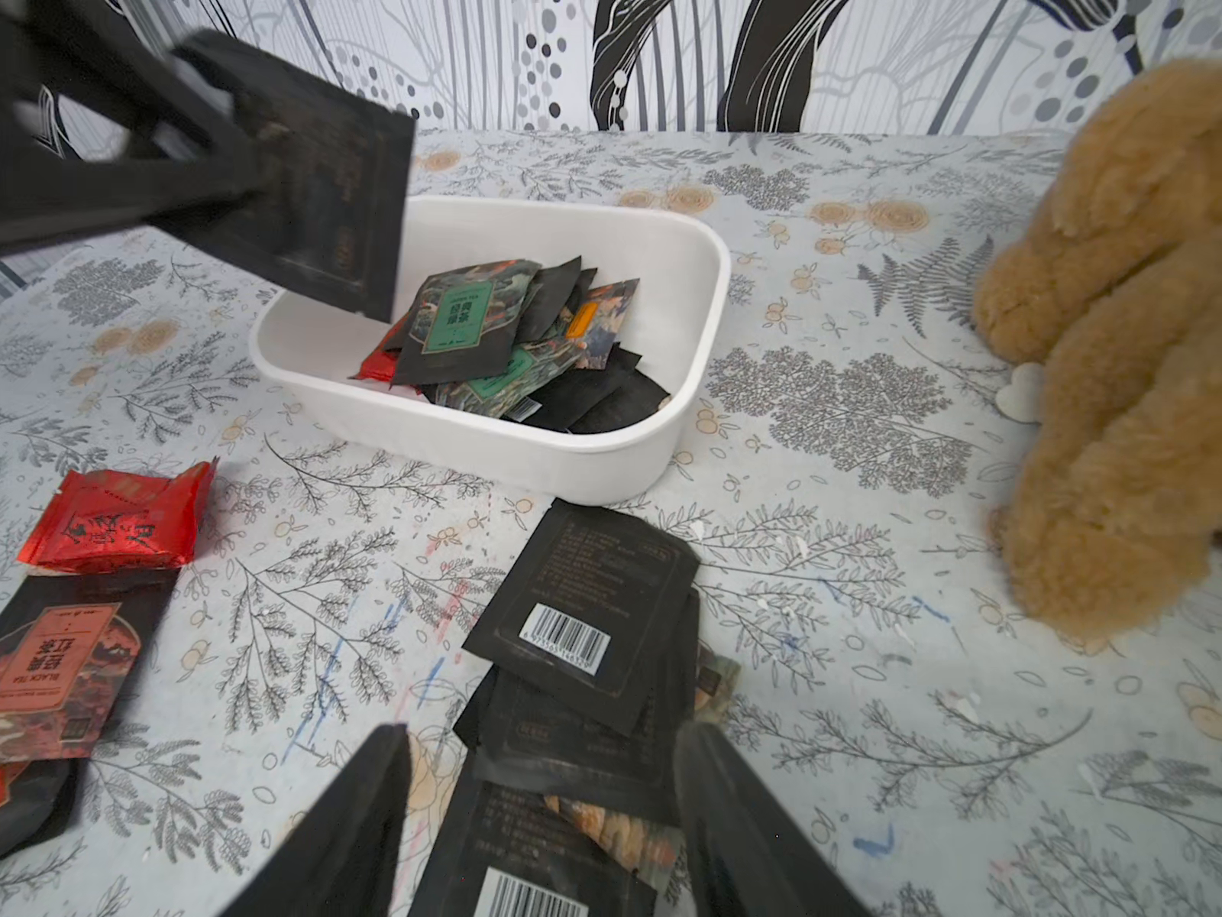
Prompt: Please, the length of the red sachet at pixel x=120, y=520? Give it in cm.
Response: 8.9 centimetres

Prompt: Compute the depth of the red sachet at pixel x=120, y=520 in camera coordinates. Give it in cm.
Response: 26.6 centimetres

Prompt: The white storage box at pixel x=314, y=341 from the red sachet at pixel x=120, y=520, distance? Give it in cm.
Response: 13.4 centimetres

